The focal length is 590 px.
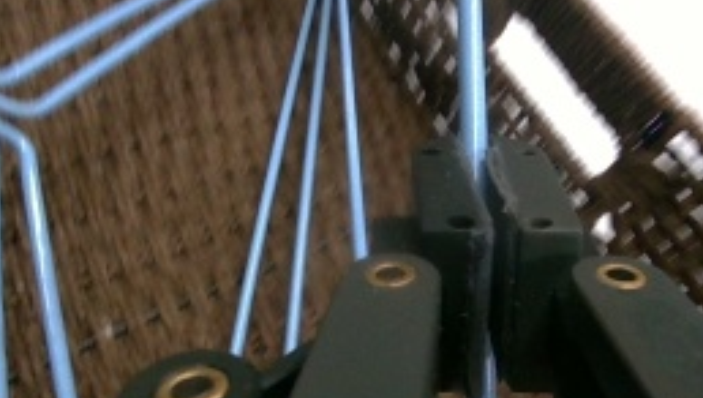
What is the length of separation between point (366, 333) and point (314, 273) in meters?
0.182

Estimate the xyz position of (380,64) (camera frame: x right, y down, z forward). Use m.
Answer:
(0.017, -0.072, 0.325)

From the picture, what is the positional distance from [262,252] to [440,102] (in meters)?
0.118

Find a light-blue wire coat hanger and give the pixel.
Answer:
[472,36]

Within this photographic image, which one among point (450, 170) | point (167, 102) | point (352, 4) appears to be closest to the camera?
point (450, 170)

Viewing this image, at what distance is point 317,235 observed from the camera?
10.14 inches

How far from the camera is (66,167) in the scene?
244 mm

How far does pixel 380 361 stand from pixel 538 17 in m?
0.213

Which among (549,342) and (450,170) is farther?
(450,170)

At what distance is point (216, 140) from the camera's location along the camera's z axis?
0.270 m

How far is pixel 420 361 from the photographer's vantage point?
0.061m

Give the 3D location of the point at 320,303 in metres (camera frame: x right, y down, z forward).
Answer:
(-0.012, 0.042, 0.240)

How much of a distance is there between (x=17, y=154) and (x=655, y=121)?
0.779 feet

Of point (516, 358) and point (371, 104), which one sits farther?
point (371, 104)

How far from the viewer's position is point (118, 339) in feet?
0.701

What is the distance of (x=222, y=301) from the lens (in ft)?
0.757

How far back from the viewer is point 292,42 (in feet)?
1.034

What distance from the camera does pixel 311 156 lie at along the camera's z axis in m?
0.277
